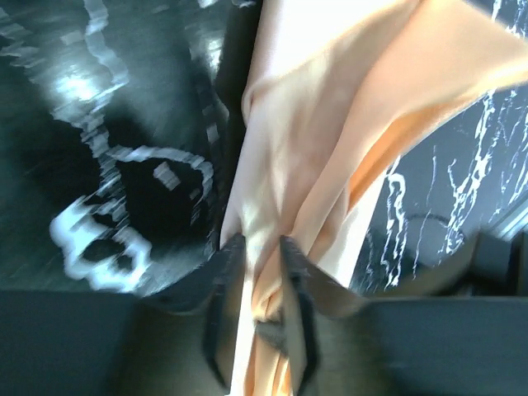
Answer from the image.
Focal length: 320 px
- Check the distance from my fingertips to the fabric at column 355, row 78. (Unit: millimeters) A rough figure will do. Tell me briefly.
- Something like 89 mm.
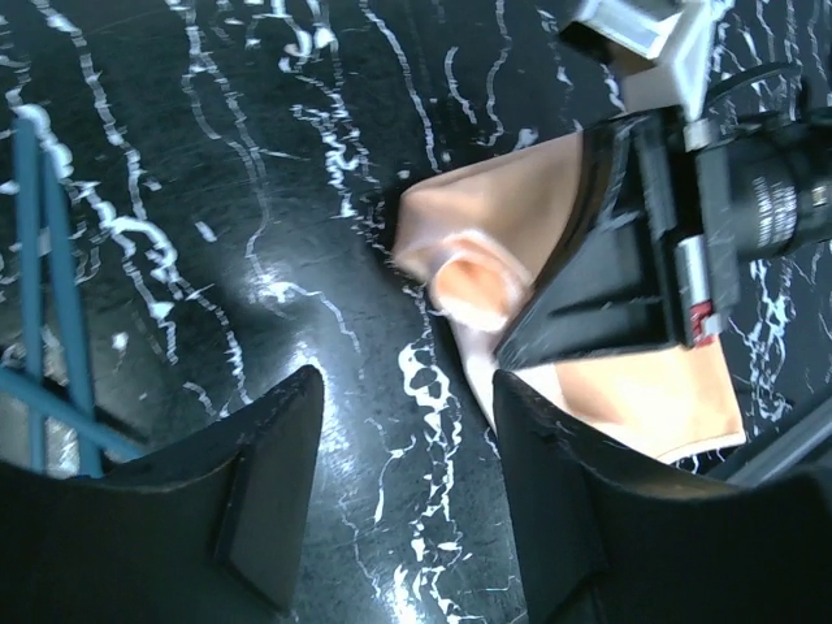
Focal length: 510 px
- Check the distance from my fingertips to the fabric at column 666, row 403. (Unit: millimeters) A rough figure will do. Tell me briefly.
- Something like 283 mm.
